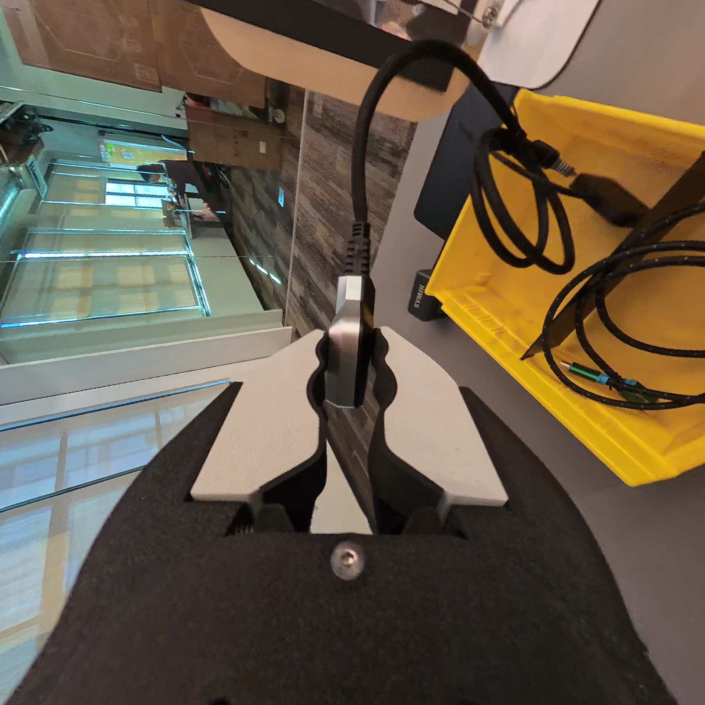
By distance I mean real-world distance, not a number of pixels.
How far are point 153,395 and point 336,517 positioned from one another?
211.5 centimetres

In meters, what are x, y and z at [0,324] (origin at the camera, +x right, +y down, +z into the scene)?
(-3.769, -0.301, 3.171)

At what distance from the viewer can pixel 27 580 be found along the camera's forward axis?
1871 mm

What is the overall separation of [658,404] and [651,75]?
291mm

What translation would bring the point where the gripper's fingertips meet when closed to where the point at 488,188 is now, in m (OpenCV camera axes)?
(0.093, -0.102, 0.055)

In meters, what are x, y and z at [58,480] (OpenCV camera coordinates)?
(-2.276, 0.989, 2.287)

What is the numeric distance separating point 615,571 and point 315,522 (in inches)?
95.15

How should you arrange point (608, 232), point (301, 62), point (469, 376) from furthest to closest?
point (469, 376) > point (608, 232) > point (301, 62)

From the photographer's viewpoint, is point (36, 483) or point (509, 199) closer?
point (509, 199)

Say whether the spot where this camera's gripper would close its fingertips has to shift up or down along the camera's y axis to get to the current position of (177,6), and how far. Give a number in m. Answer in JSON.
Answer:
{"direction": "up", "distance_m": 2.174}

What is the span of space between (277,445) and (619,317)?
37.9 centimetres

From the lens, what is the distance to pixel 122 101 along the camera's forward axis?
436.9cm

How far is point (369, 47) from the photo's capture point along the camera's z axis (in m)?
0.252

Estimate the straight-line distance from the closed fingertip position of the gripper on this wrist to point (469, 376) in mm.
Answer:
393

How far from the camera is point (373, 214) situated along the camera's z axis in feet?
5.813

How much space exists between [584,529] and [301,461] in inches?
2.33

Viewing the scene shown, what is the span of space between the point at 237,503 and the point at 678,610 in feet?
1.630

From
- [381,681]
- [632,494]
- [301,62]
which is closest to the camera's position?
[381,681]

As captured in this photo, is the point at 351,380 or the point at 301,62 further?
the point at 301,62

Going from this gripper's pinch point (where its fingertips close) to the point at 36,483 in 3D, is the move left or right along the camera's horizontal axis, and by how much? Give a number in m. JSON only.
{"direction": "left", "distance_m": 2.395}

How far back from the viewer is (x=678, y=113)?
251mm

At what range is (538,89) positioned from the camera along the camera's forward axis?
0.333 meters

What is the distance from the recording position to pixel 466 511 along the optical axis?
0.061m

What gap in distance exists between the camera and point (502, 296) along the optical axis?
409 millimetres

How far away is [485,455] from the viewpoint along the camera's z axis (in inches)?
2.83

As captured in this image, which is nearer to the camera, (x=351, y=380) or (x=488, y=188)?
(x=351, y=380)

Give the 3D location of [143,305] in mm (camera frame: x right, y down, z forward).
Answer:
(-2730, -615, 3855)
